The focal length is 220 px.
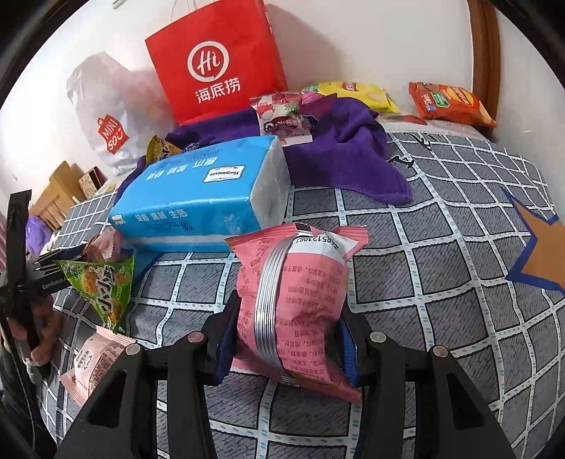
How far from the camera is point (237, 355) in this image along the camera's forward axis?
0.296ft

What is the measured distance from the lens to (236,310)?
94mm

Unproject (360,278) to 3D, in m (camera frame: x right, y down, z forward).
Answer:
(0.046, 0.024, 0.128)

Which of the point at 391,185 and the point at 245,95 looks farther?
the point at 245,95

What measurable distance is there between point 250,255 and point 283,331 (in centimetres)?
4.5

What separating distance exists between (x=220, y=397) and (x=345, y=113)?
34.4 cm

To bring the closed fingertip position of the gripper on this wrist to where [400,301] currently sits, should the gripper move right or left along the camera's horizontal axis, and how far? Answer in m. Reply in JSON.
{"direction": "right", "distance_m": 0.065}

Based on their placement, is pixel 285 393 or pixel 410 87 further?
pixel 410 87

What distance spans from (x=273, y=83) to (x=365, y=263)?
1.105ft

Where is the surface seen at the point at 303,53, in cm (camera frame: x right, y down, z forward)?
(3.5, -38.3, 32.5)

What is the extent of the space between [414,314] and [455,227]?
0.081 meters

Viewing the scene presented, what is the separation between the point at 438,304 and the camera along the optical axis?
103mm

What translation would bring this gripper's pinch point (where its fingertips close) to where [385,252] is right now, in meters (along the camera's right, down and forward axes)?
(0.065, -0.028, 0.007)

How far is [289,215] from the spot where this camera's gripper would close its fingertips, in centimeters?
7.5

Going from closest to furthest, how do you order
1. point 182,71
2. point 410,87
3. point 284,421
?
point 284,421
point 182,71
point 410,87

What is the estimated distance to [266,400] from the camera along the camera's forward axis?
0.086m

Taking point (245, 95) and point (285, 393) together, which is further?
point (245, 95)

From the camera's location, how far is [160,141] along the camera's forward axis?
0.767ft

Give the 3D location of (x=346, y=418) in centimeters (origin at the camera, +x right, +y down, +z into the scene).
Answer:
(2.8, 8.3, 7.3)

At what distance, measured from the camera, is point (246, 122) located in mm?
348

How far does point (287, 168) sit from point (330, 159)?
4.0 centimetres

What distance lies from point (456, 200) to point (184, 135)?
17.15 inches

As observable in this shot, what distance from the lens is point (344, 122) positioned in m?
0.251

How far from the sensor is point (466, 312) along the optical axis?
91 mm

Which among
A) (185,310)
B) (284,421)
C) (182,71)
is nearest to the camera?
(284,421)

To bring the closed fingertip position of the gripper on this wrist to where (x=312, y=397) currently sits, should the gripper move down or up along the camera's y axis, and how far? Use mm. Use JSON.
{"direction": "down", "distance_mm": 39}

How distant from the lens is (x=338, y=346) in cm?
8.6
